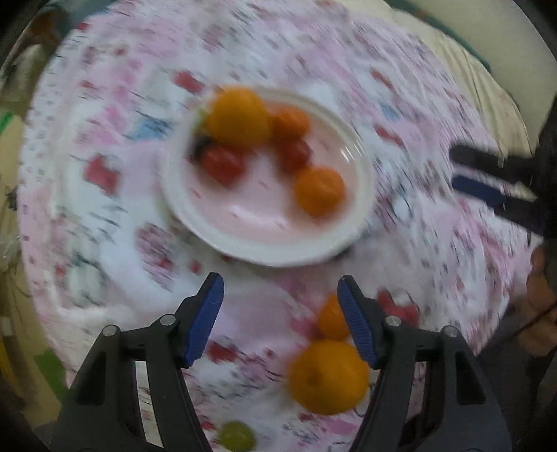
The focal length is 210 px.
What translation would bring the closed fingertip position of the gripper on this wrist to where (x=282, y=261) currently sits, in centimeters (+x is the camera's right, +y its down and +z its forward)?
(0.2, -0.8, 1.8)

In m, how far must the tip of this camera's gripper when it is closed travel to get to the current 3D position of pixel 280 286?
0.04

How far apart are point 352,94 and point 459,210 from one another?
0.795ft

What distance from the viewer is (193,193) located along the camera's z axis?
16.6 cm

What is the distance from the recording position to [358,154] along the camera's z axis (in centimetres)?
21.0

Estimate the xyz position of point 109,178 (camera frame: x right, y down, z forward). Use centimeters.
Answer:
(-15.0, -4.0, 14.3)

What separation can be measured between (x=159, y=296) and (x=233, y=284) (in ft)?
0.20

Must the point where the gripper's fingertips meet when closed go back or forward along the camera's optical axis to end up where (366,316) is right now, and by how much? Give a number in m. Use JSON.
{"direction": "back", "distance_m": 0.053}

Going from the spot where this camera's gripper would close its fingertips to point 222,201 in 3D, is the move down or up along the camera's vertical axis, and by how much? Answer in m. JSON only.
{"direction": "up", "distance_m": 0.053}

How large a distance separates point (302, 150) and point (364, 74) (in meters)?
0.24

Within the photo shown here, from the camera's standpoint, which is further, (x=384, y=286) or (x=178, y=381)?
(x=384, y=286)

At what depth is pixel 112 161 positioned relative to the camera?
5.79 inches

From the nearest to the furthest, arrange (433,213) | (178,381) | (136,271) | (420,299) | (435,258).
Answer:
(178,381)
(136,271)
(420,299)
(435,258)
(433,213)

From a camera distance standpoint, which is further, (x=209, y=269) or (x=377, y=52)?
(x=377, y=52)

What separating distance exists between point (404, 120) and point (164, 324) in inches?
14.68

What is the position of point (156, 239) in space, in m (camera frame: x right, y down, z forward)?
(-0.098, 0.013, 0.151)

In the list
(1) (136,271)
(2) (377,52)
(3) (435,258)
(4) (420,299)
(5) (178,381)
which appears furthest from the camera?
(2) (377,52)

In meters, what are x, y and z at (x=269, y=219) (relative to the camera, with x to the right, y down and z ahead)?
(-0.009, -0.003, 0.186)

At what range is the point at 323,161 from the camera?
8.66 inches

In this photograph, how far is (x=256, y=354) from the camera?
14.7cm

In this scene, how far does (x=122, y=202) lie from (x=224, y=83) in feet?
0.60

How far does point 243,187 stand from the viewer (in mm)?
191

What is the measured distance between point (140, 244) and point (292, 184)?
14.7 centimetres

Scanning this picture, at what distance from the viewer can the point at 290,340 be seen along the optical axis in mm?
158

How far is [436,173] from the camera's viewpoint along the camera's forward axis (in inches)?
9.85

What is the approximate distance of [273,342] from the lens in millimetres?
154
